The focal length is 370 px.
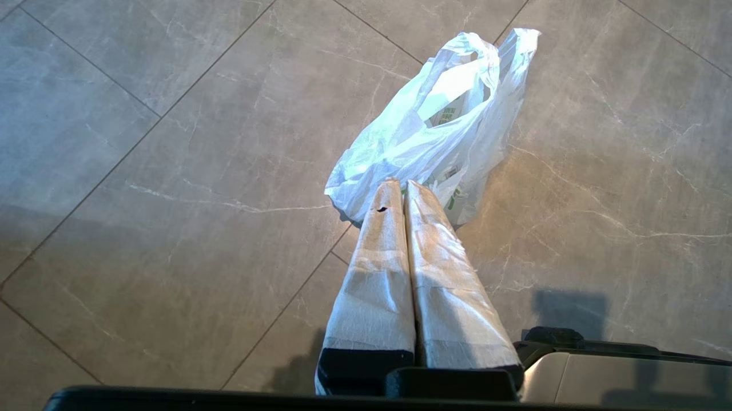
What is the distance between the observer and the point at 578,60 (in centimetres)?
77.1

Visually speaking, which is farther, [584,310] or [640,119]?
[640,119]

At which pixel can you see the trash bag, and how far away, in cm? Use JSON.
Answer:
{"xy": [423, 132], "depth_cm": 44.0}

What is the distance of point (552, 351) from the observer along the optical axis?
0.417 metres

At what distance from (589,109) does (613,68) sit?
0.114 metres

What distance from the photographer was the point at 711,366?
421 mm

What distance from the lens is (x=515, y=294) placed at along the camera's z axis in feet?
2.219

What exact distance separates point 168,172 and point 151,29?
0.298m

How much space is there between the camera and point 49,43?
0.713 meters

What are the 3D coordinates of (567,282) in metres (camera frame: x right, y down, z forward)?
(0.378, 0.136, 0.686)

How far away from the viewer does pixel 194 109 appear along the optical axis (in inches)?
27.73

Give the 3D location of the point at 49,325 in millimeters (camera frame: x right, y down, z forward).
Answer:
(-535, 197, 626)

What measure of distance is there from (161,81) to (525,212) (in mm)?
745

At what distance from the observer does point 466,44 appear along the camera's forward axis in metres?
0.376

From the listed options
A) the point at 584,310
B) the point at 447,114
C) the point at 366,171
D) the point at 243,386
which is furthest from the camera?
the point at 584,310

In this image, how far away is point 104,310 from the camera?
0.633 meters

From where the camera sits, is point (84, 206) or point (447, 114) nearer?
point (447, 114)

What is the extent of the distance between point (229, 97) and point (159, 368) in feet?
1.649
